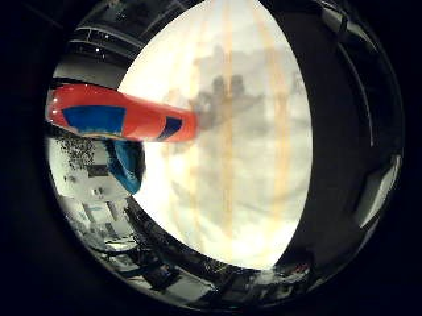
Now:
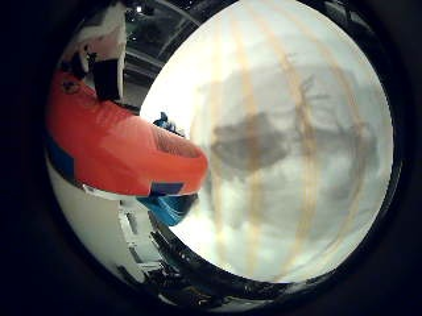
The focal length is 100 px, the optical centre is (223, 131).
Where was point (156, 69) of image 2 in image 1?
[136, 49]
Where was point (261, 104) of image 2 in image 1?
[174, 99]
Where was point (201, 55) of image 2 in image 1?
[160, 52]
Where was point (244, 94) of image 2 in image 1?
[169, 91]
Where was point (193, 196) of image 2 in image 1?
[142, 164]
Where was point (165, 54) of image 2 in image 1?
[148, 35]
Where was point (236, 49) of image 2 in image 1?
[178, 51]
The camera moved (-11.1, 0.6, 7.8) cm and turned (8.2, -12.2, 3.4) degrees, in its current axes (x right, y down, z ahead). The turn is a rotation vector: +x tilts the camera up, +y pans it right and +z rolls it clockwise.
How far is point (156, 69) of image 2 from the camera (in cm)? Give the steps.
Match in image 1: (136, 49)
Lens distortion: too large to triangulate
Estimated depth ≈ 224.7 cm
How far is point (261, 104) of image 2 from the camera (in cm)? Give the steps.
Match in image 1: (174, 99)
Lens distortion: too large to triangulate
Estimated depth ≈ 12.9 cm
